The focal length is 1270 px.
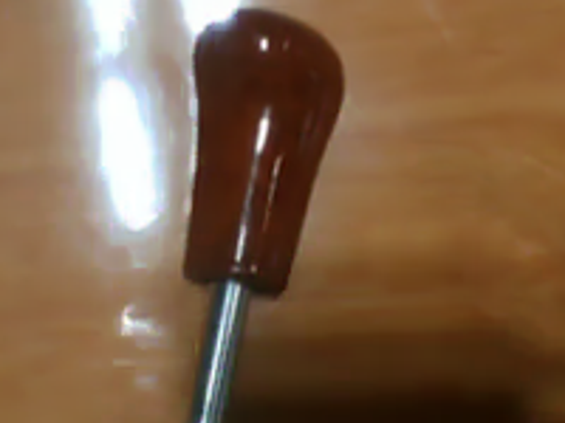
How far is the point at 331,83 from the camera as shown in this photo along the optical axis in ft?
1.151

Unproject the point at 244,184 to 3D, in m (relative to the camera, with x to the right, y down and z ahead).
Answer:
(-0.010, -0.007, 0.344)

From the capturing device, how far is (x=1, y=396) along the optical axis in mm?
376

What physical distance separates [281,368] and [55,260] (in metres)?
0.075

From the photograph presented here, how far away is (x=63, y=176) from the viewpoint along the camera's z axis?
1.246 ft

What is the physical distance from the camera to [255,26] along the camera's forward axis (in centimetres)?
34.5

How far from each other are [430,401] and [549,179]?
75 mm

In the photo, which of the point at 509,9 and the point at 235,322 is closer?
the point at 235,322

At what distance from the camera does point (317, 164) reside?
14.01 inches

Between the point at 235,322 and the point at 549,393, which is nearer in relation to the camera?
the point at 235,322

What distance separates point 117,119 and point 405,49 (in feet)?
0.291

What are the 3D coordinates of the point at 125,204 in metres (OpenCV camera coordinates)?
(-0.047, -0.002, 0.381)

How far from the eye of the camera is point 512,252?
388 mm

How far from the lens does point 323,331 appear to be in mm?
384

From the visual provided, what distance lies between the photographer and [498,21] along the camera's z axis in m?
0.391

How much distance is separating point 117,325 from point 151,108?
6.6cm

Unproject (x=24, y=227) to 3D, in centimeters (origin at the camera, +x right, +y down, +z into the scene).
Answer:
(-7.8, 0.5, 37.8)

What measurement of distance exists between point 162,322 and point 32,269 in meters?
0.042

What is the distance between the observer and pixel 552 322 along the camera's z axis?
1.275ft

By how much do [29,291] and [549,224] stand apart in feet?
0.514
